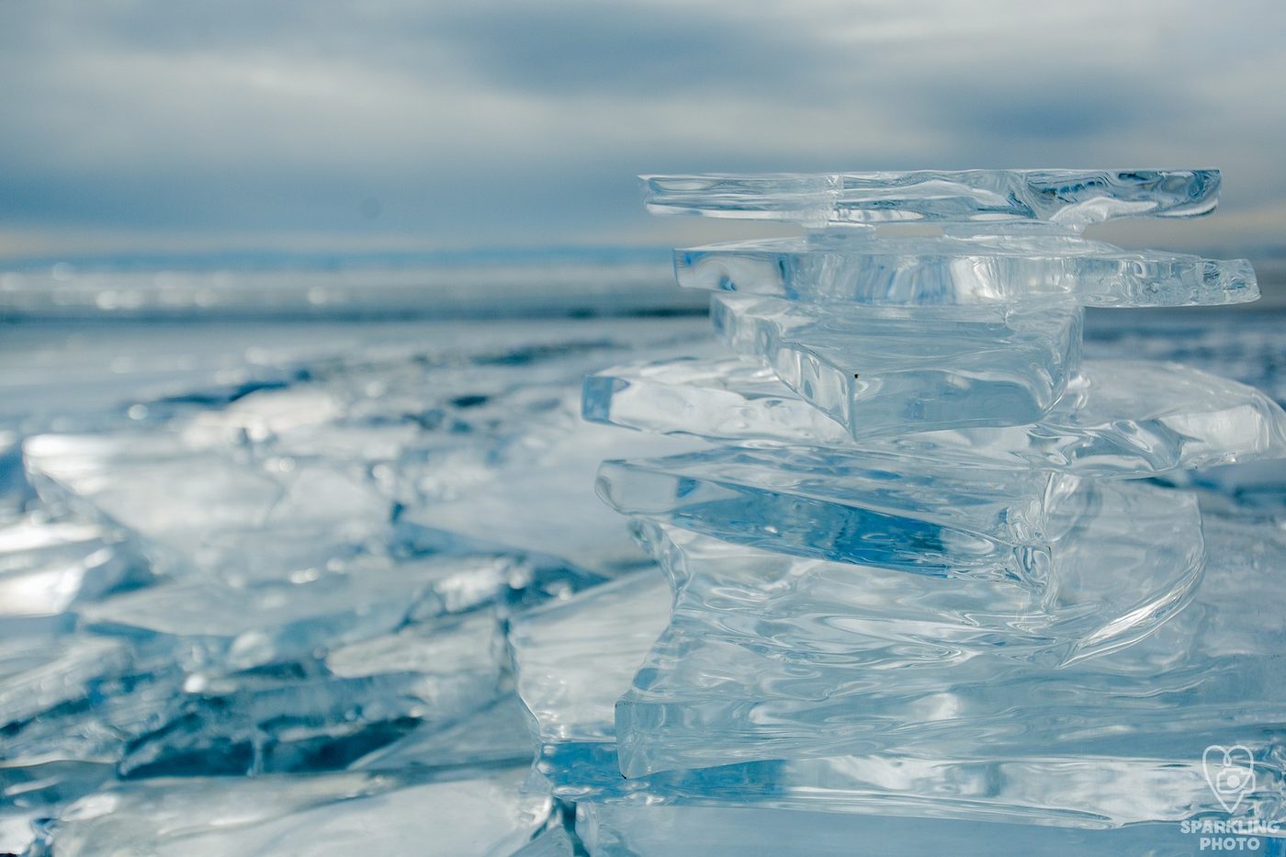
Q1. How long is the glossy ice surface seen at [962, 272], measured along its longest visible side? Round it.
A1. I'd put the glossy ice surface seen at [962, 272] at 11 inches.

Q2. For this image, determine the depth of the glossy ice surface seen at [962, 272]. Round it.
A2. Roughly 24 inches.

